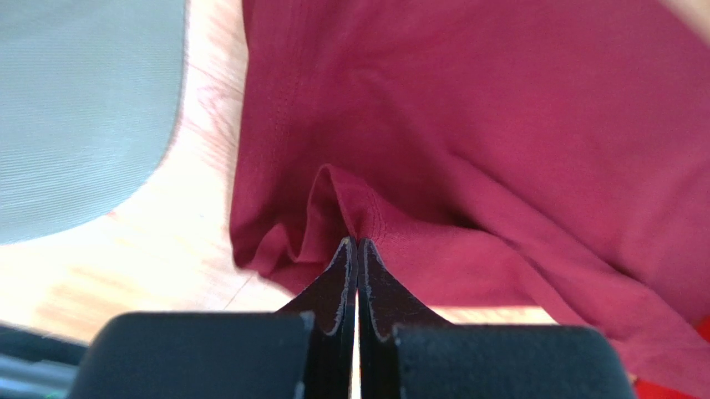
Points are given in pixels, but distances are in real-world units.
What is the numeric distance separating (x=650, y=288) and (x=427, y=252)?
9.27 inches

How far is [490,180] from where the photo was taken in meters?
0.252

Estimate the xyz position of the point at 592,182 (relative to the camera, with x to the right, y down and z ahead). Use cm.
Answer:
(18.0, -1.6, 27.7)

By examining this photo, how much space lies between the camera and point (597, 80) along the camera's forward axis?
24.5 centimetres

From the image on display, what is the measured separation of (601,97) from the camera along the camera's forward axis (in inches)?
9.85

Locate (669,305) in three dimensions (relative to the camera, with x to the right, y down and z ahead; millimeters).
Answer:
(294, 98, 339)

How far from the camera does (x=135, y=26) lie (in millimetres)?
166

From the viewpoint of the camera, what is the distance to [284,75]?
0.190 m

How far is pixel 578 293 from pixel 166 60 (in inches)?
13.79

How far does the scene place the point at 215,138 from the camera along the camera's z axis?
196 millimetres

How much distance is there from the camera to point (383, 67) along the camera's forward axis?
0.209 metres

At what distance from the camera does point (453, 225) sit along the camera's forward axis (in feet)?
0.835

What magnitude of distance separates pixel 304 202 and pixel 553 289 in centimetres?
22.4

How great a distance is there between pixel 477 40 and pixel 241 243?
0.189m

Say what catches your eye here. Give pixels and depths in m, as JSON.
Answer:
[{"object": "cloth", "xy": [501, 125], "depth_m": 0.242}]

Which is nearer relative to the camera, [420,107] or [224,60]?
[224,60]

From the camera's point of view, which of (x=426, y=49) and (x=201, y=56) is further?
(x=426, y=49)
